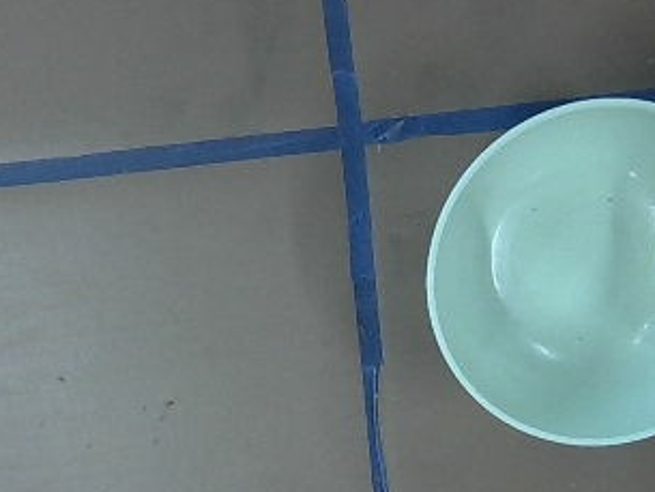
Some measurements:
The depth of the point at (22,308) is 44.8 cm.
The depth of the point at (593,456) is 45.5 cm.
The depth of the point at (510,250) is 43.7 cm.
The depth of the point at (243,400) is 45.3 cm.
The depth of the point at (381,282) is 44.5 cm.
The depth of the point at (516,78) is 43.0 cm.
